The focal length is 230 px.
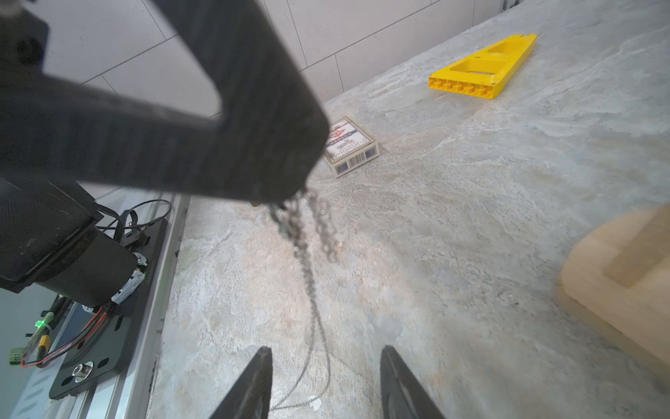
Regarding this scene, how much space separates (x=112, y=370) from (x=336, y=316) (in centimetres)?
20.3

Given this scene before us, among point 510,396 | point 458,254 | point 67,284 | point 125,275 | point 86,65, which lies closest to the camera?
point 510,396

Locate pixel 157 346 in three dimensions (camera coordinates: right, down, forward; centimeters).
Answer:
(-15.6, 10.8, 21.9)

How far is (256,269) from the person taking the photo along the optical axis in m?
0.24

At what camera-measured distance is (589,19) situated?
33.7 centimetres

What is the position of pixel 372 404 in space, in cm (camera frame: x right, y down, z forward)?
(2.9, 10.0, 13.8)

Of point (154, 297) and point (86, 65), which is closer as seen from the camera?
point (154, 297)

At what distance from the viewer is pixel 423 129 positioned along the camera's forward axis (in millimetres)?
304

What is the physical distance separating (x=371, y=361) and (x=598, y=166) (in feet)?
0.77

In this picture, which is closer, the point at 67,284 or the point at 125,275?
the point at 67,284

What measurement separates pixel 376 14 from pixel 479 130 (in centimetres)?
35.8

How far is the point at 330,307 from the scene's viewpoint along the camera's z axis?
187mm

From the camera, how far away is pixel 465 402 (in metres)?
0.13

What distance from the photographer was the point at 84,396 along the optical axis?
0.21 meters

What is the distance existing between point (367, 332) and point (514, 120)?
268 mm

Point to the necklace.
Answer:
(301, 241)

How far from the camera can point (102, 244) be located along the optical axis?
24.2cm

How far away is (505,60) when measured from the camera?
0.31 meters
